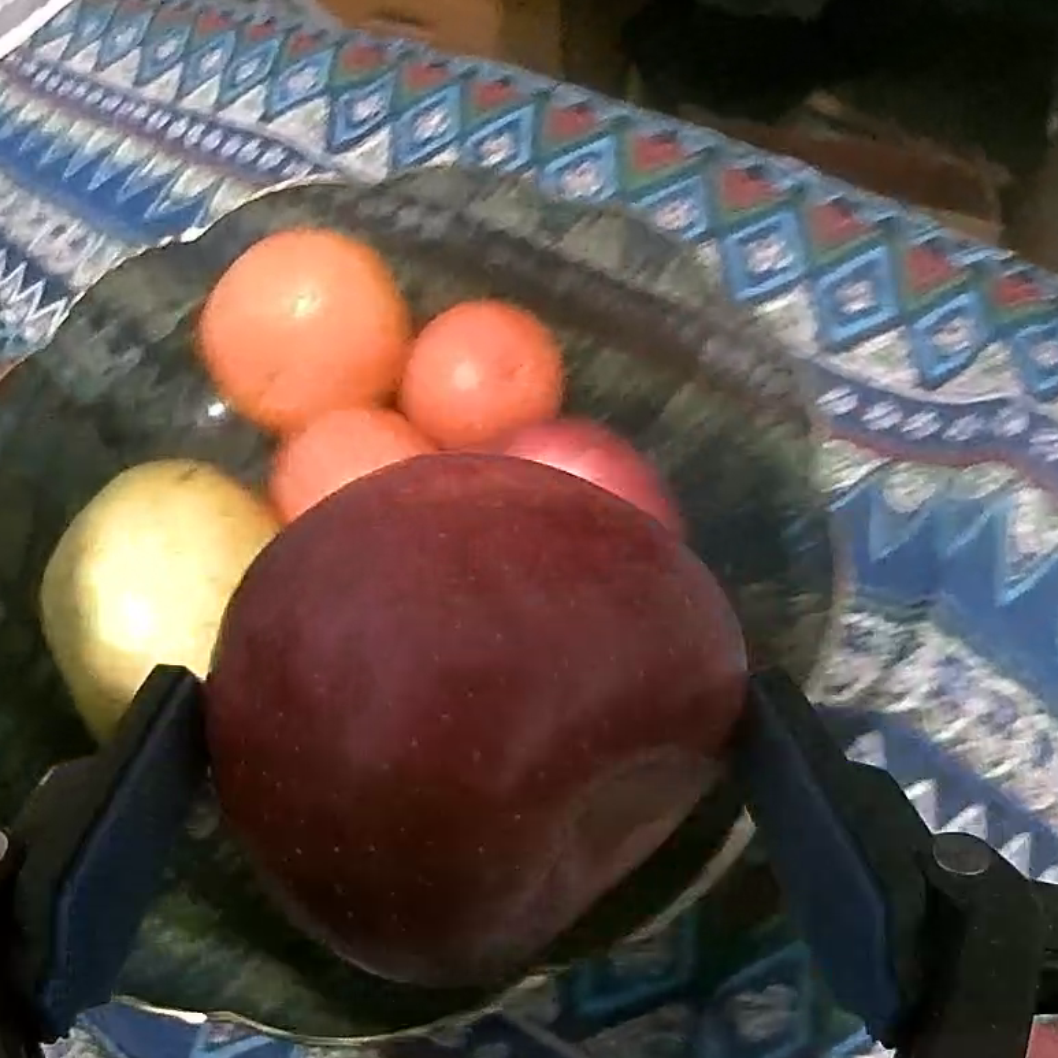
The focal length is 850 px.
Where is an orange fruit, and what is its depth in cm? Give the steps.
Position in the image: (310, 322)
Opposite edges: (202, 358), (401, 296)
Size in pixels = √((401 − 202)² + (358 − 296)²) = 208 px
Physical size ≈ 6.0 cm
Distance = focal length × physical size / size in pixels = 850 × 6.0 / 208 = 24.5 cm
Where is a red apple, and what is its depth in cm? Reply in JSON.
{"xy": [476, 680], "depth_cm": 8.9}
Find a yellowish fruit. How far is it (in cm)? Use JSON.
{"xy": [143, 575], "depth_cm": 18.0}
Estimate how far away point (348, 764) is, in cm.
9.0
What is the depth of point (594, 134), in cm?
30.1
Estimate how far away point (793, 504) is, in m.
0.18
